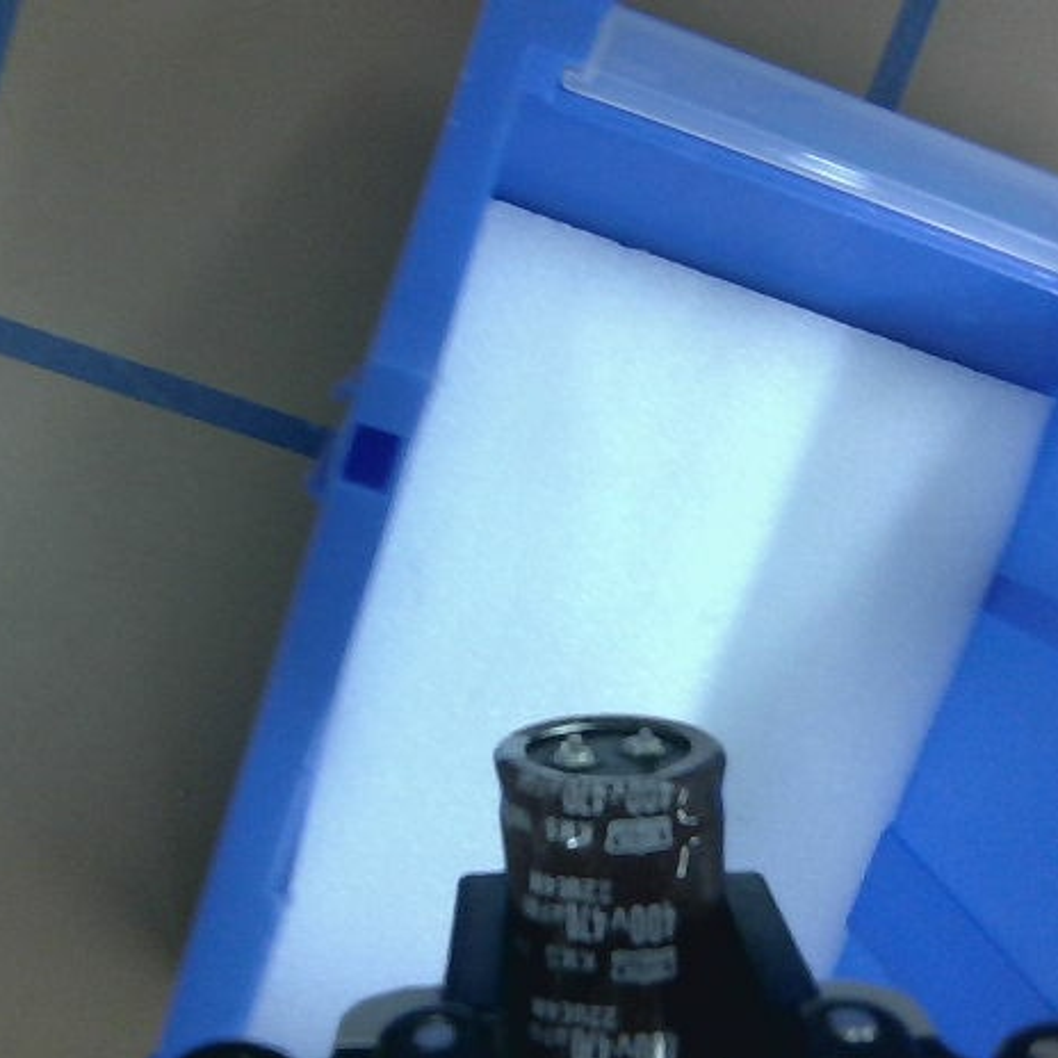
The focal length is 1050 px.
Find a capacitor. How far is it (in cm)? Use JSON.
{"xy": [609, 796], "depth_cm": 13.1}
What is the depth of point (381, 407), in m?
0.203
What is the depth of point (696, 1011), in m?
0.133
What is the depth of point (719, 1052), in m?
0.127
